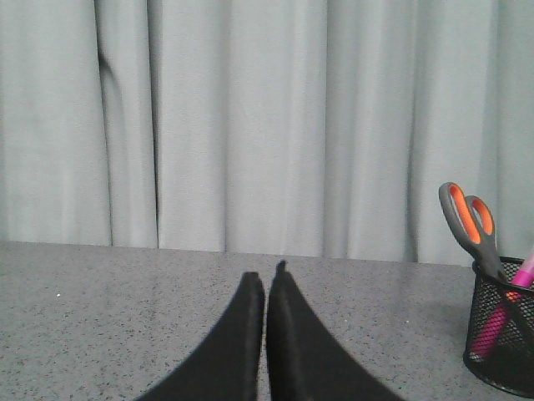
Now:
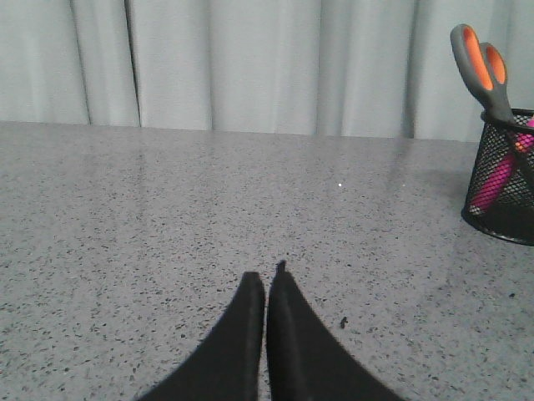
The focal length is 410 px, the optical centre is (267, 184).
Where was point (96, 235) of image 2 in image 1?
[113, 381]
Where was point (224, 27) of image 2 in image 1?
[239, 161]
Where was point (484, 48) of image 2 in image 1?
[470, 202]
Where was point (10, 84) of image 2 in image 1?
[43, 210]
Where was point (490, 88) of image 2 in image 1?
[477, 242]
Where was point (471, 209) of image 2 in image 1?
[471, 356]
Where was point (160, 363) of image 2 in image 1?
out of view
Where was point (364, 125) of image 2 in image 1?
[368, 249]
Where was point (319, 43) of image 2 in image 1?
[324, 176]
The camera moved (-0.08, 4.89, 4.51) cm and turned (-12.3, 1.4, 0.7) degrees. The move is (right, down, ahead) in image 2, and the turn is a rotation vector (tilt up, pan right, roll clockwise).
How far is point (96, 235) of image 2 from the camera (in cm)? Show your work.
Same point in image 1: (113, 381)
Lens distortion: small
Corrected for the turn = (113, 381) rotated by (12.3, -1.4, -0.7) degrees = (115, 284)
Shift in y = 284 − 235 = 49 px
Pixels from centre = 284 − 184 = 100 px
Depth = (focal length × move down − pixels from centre × move ahead) ÷ shift = (410 × 4.89 − 100 × 4.51) ÷ 49 = (2004.9 − 451) ÷ 49 = 1553.9 ÷ 49 = 31.7 cm
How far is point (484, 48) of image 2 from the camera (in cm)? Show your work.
Same point in image 1: (470, 202)
Lens distortion: small
Corrected for the turn = (470, 202) rotated by (12.3, -1.4, -0.7) degrees = (460, 111)
Shift in y = 111 − 48 = 63 px
Pixels from centre = 111 − 184 = -73 px
Depth = (focal length × move down − pixels from centre × move ahead) ÷ shift = (410 × 4.89 − (-73) × 4.51) ÷ 63 = (2004.9 − (-329.23)) ÷ 63 = 2334.13 ÷ 63 = 37.0 cm
